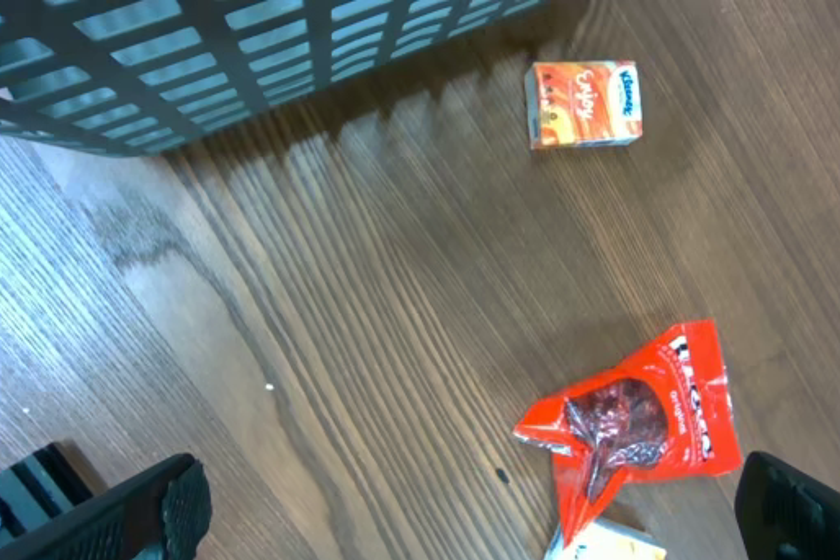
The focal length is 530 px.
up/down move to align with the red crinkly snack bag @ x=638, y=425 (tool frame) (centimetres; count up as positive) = -15.4
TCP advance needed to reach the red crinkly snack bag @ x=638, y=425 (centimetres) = 20.0
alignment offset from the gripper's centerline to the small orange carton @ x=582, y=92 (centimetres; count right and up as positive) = (7.3, 3.9)
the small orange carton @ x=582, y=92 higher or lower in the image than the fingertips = higher
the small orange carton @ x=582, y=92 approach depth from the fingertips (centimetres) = 30.0
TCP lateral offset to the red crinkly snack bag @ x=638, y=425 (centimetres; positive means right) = 10.8
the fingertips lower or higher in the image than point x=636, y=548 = higher
